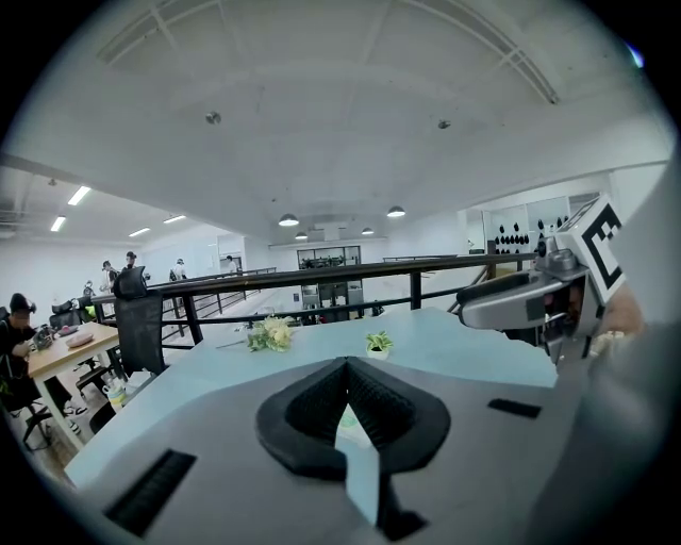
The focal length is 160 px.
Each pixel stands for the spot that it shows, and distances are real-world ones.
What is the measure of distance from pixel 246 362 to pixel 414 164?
4.79 m

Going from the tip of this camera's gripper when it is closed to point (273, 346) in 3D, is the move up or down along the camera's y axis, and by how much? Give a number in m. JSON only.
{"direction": "down", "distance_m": 0.195}

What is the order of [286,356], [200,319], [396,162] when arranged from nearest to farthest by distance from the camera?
[286,356]
[200,319]
[396,162]

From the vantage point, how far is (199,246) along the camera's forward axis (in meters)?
4.11

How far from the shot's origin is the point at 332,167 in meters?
3.49

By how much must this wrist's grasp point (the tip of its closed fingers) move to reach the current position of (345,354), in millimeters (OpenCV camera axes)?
(1, 196, 359)

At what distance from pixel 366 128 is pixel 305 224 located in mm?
4541

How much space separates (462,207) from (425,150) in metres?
1.66

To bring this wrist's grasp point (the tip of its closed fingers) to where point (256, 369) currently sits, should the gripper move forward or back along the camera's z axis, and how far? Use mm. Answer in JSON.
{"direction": "forward", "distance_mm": 289}

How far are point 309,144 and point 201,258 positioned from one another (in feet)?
14.98

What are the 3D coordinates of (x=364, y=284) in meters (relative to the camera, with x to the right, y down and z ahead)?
(0.989, 0.447, 7.179)

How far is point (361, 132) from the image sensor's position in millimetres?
2460

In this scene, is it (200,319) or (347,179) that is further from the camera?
(347,179)

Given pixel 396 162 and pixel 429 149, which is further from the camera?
pixel 396 162

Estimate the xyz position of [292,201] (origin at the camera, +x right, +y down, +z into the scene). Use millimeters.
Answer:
(-1645, -2393, 4842)

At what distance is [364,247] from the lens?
6.75 metres

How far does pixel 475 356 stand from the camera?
36.2 cm

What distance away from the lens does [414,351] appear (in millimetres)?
450

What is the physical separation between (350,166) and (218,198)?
3124 mm

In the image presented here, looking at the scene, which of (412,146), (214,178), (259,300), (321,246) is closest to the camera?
(214,178)

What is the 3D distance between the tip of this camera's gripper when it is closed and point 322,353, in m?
0.43

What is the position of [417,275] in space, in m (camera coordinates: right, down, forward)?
(0.453, 0.002, 0.916)

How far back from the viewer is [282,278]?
0.78 m

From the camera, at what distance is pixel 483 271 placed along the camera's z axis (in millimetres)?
2703

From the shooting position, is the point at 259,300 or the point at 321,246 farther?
the point at 321,246

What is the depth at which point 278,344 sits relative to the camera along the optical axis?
1.688ft

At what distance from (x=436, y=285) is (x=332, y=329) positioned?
2.55m
